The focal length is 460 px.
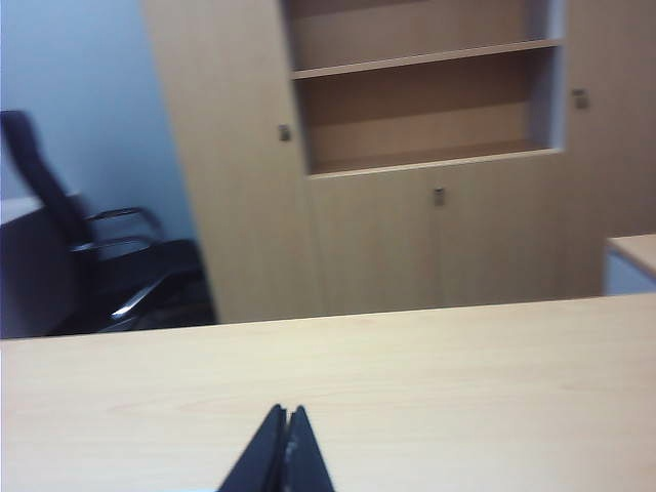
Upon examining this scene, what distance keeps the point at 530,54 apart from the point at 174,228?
1.933 meters

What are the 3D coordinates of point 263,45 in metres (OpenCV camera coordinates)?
(-0.261, -0.743, 1.748)

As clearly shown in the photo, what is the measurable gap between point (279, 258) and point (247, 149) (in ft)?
1.599

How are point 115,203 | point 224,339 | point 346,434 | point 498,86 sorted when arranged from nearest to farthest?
point 346,434, point 224,339, point 498,86, point 115,203

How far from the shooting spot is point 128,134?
7.759 feet

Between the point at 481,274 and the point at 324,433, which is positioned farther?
the point at 481,274

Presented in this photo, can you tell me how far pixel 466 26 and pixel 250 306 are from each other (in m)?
1.585

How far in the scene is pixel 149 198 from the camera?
2.478m

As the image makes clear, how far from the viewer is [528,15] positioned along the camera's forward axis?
198.1 centimetres

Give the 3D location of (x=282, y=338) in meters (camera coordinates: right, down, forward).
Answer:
(-0.083, 0.152, 0.751)

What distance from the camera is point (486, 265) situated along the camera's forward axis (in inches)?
78.59

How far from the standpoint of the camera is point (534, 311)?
74.4 cm

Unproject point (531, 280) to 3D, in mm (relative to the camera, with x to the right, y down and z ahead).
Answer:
(847, 154, 2006)

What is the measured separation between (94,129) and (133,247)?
2.069 ft

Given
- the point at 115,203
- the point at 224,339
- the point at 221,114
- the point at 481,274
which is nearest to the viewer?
the point at 224,339

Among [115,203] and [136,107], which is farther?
[115,203]

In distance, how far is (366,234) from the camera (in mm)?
1978

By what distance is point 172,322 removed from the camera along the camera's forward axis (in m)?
2.309

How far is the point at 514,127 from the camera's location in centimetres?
222.5

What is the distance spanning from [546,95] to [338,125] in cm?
91.3

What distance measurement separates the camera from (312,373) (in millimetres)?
652

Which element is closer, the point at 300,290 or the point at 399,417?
the point at 399,417

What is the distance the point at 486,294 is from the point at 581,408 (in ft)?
5.125
